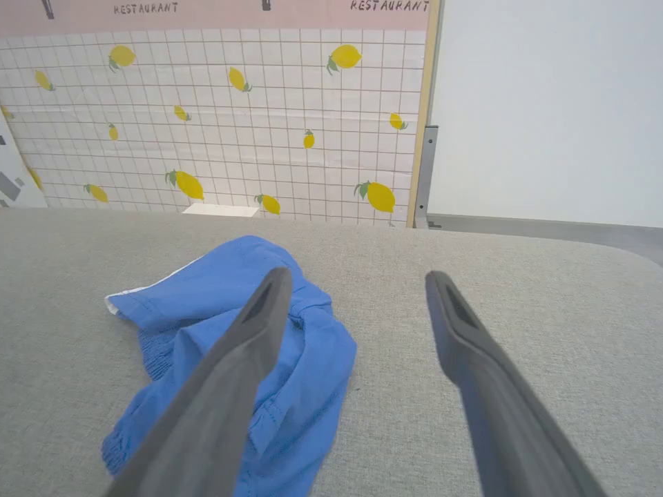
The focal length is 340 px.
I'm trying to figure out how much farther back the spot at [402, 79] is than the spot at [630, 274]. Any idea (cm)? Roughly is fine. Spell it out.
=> forty-two centimetres
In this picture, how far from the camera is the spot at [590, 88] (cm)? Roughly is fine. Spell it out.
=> eighty-nine centimetres
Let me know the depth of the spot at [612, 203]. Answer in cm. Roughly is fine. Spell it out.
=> one hundred four centimetres
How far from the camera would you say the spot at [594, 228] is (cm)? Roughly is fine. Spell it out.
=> one hundred thirteen centimetres
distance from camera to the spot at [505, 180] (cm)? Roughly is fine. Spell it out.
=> one hundred seven centimetres
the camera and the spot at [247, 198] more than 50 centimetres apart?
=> yes
